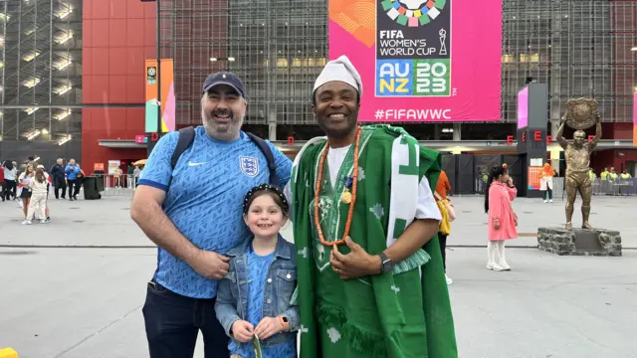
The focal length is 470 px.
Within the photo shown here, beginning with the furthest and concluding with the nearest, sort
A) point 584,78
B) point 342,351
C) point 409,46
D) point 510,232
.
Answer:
point 584,78 > point 409,46 > point 510,232 > point 342,351

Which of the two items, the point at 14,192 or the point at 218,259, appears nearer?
the point at 218,259

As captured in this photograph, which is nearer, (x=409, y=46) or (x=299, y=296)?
(x=299, y=296)

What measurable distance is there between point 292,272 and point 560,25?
46.9 meters

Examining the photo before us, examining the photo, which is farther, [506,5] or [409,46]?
[506,5]

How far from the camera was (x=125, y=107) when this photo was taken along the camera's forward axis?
44.8m

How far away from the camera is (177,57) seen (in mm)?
44250

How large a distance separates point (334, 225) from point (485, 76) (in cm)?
2953

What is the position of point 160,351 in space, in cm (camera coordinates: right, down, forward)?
(-75, 82, 223)

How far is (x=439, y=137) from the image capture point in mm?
46688

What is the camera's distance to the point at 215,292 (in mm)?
2215

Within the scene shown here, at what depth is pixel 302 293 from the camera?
210 centimetres

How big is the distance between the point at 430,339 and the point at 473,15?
30.2 m

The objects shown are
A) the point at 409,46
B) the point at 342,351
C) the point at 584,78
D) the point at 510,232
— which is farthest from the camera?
the point at 584,78

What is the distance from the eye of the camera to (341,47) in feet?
96.0

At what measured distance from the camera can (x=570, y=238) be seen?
864 cm

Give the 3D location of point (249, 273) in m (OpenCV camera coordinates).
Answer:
(-0.32, 0.43, 2.13)

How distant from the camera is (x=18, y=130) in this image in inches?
1823

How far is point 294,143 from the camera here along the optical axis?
4100 centimetres

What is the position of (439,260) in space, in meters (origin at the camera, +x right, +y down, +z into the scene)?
(0.53, 0.36, 2.07)

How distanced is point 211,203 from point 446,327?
1.19 meters

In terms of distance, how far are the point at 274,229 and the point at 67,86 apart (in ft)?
169

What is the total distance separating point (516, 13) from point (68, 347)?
46075 mm
